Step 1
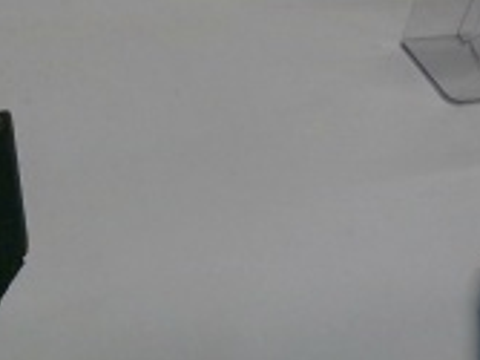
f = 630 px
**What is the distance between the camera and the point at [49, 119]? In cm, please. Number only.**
27.2

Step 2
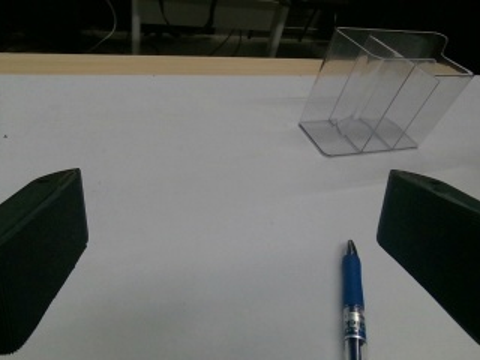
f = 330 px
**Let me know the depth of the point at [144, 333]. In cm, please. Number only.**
17.1

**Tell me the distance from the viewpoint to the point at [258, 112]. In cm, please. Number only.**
36.0

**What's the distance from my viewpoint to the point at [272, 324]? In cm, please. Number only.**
19.2

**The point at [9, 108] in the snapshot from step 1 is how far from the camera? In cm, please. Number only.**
27.4

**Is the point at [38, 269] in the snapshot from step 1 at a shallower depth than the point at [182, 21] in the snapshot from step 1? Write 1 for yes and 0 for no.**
1

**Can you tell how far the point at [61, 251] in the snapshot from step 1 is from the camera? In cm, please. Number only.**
22.7

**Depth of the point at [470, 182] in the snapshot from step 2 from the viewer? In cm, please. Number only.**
34.7

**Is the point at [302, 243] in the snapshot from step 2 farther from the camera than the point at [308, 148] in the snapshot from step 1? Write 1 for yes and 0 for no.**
0

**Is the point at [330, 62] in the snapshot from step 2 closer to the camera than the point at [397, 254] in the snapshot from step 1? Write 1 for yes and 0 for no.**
0

